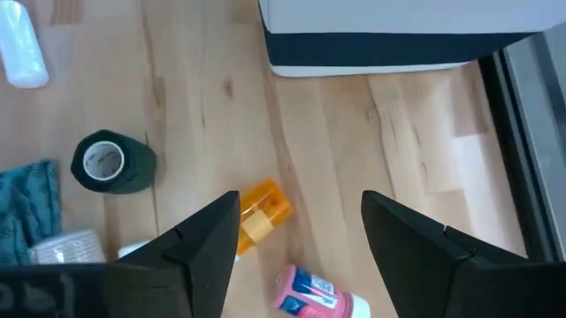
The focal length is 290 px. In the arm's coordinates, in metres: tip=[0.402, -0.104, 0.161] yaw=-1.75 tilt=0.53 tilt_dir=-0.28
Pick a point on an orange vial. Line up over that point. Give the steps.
Orange vial: pixel (257, 213)
Where the gripper would land: (284, 207)
Gap right in the image: about -0.022 m
Gap up in the image: about -0.005 m
Image right, in the arm's axes = (cos(yaw), sin(yaw)) = (cos(-1.75), sin(-1.75)) = (-0.178, -0.984)
Image up, in the arm's axes = (-sin(yaw), cos(yaw)) = (0.984, -0.178)
Move = gap right * image right + gap up * image up = -0.022 * (-0.178, -0.984) + (-0.005) * (0.984, -0.178) = (-0.001, 0.023) m
New position = tip + move = (0.402, -0.104) + (-0.001, 0.023) = (0.401, -0.081) m
Distance to move = sqrt((-0.001)^2 + 0.023^2) = 0.023 m
Lined up to begin with (within 0.02 m)? 0.023 >= 0.02, so no
